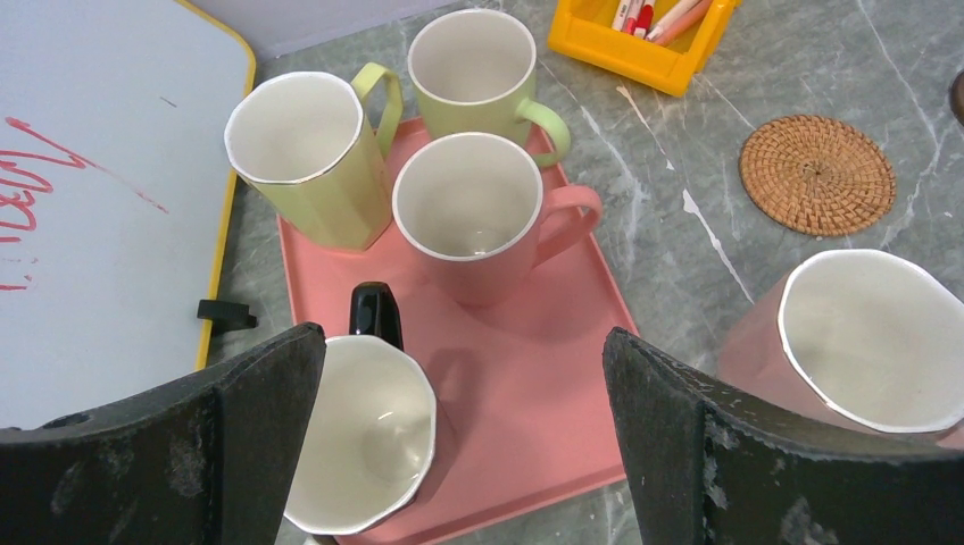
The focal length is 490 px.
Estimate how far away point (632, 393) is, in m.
0.119
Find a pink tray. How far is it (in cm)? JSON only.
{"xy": [510, 357], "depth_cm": 33.2}
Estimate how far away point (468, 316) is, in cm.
34.5
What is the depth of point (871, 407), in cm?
25.2
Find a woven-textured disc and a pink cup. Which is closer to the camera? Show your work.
Woven-textured disc: pixel (814, 169), depth ~ 36.6 cm
Pink cup: pixel (473, 204), depth ~ 32.6 cm
Comparison: 32.6 < 36.6
Answer: pink cup
